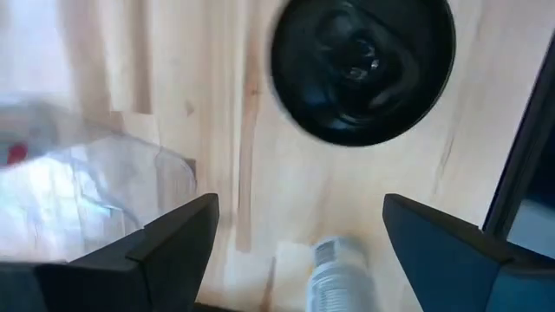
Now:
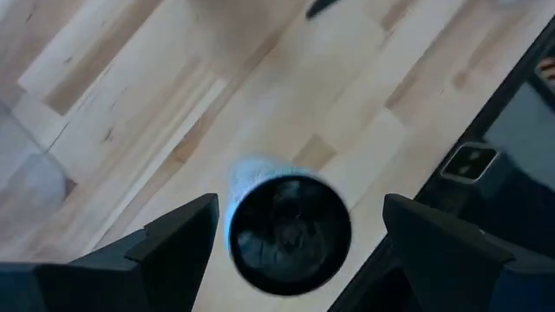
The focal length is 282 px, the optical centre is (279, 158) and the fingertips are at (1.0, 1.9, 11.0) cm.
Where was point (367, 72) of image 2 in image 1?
out of view
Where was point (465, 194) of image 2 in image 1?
out of view
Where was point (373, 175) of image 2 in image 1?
out of view
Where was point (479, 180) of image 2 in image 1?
out of view
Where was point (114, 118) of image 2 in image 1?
[183, 91]
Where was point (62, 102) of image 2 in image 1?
[143, 104]
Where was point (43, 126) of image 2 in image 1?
[145, 128]
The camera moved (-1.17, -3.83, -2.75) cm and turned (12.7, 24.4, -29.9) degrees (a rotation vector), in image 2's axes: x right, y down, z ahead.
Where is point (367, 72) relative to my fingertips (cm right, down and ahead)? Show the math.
In image 1: out of view, so can't triangulate
Depth by eye ≈ 28.4 cm
Right of the camera = (x - centre x) × depth / focal length = (367 - 279) × 28.4 / 282 = 8.9 cm
Down from the camera = (y - centre y) × depth / focal length = (72 - 158) × 28.4 / 282 = -8.7 cm
From the fingertips = (right, down, depth) - fingertips = (8.9, -8.7, 28.4) - (1.0, 1.9, 11.0) = (7.9, -10.6, 17.4) cm
Would the fingertips close on that exact spot? no
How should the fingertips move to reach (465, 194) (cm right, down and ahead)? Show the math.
In image 1: out of view, so can't triangulate
Depth by eye ≈ 28.0 cm
Right of the camera ≈ 18.7 cm
Down from the camera ≈ 3.7 cm
From the fingertips = (right, down, depth) - fingertips = (18.7, 3.7, 28.0) - (1.0, 1.9, 11.0) = (17.7, 1.8, 17.0) cm
Would the fingertips close on that exact spot? no
